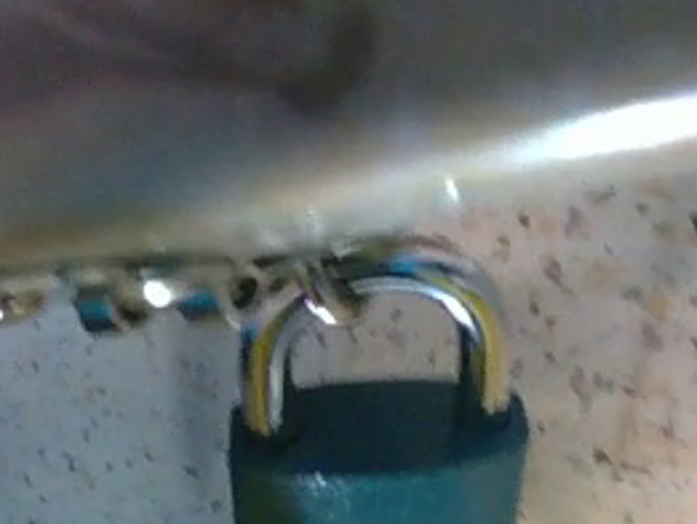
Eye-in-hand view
which one closer to camera, the point at (482, 410) or the point at (668, 463)?
=> Should be the point at (482, 410).
Between the point at (206, 461) and the point at (652, 354), what's closest to the camera?
=> It looks like the point at (652, 354) is nearer.
depth of the point at (177, 506)
(Unit: centimeters)
=> Approximately 19.3 cm.
How far does the point at (206, 461) sit from the point at (543, 461) (centimeters)?
=> 7.0 cm
Is the point at (543, 461) in front of the point at (391, 447), as seen from the camera? True or false?
=> false
Compute the norm of the vector from the point at (668, 463) to the point at (391, 447). (Unit: centimeters)
=> It comes to 4.9 cm.
